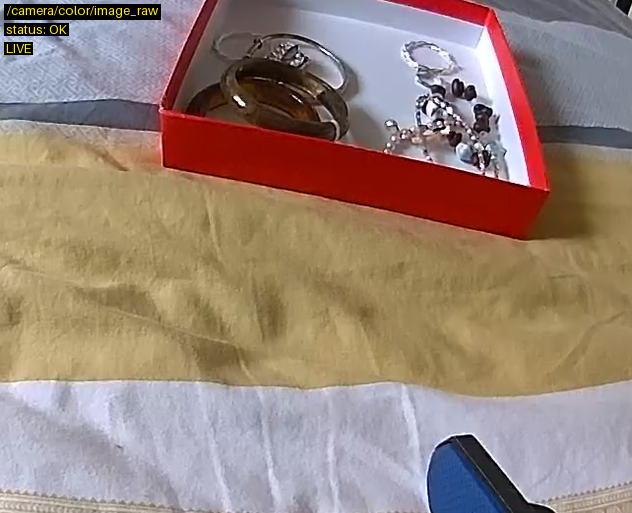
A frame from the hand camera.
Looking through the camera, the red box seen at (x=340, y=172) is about 29.9 centimeters away.
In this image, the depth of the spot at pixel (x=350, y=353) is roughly 24.8 centimeters.
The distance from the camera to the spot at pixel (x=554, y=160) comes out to 36.9 centimeters.
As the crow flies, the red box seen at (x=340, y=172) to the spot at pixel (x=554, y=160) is 16.1 centimeters.
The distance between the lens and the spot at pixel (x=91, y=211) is 26.5 centimeters.
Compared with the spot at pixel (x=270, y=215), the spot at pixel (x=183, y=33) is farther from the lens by 11.4 centimeters.
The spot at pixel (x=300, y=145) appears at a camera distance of 29.0 centimeters.
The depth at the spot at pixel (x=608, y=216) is 34.3 centimeters.
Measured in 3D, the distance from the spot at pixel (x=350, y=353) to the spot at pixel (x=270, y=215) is 7.6 centimeters.
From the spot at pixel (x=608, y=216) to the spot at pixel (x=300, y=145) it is 19.8 centimeters.
